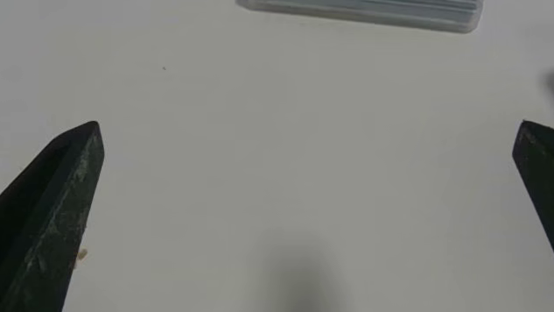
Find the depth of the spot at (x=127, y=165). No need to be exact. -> 25 cm
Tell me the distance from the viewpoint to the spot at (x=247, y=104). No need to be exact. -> 27 cm
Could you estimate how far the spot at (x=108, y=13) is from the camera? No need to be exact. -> 32 cm
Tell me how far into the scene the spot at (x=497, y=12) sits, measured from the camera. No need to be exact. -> 32 cm
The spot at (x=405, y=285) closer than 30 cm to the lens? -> Yes
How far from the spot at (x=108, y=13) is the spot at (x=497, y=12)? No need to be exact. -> 22 cm
